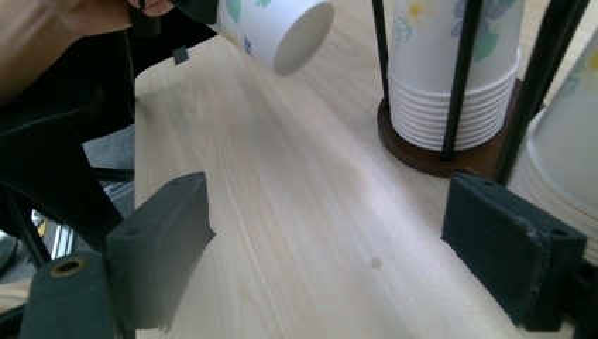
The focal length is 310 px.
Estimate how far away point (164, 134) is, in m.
0.321
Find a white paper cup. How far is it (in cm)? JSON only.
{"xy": [277, 28], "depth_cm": 16.6}
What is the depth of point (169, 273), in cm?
7.0
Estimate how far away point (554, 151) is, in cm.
11.1
